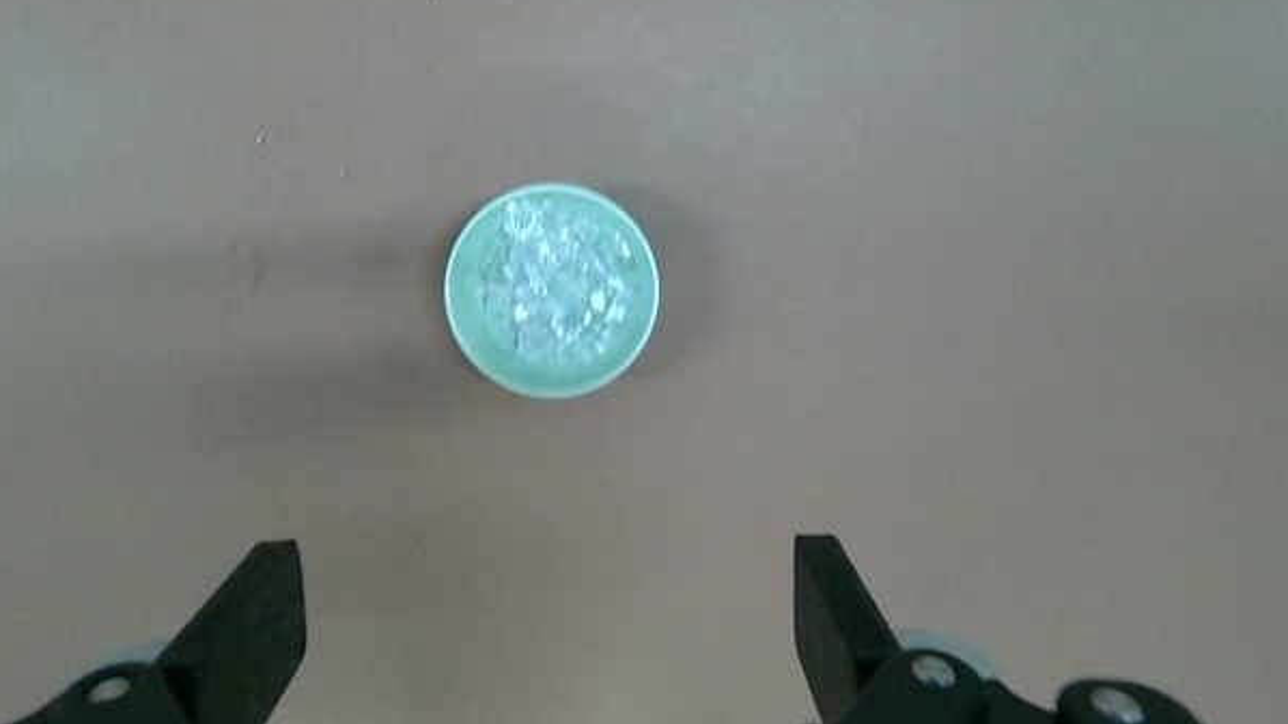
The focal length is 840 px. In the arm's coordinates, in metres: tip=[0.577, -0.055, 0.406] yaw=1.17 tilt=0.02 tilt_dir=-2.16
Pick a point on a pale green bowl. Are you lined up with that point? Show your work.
Pale green bowl: pixel (485, 343)
Where the gripper would land: (590, 272)
Error right in the image ≈ -0.070 m
Error up in the image ≈ -0.045 m
Image right, in the arm's axes = (cos(yaw), sin(yaw)) = (cos(1.17), sin(1.17)) = (0.390, 0.921)
Image up, in the arm's axes = (-sin(yaw), cos(yaw)) = (-0.921, 0.390)
Move = error right × image right + error up × image up = -0.070 × (0.390, 0.921) + (-0.045) × (-0.921, 0.390) = (0.014, -0.082) m
Target = tip + move = (0.577, -0.055) + (0.014, -0.082) = (0.591, -0.137) m
Distance to move = √(0.014² + (-0.082)²) = 0.083 m
Lined up (within 0.02 m)? 0.083 ≥ 0.02, so no
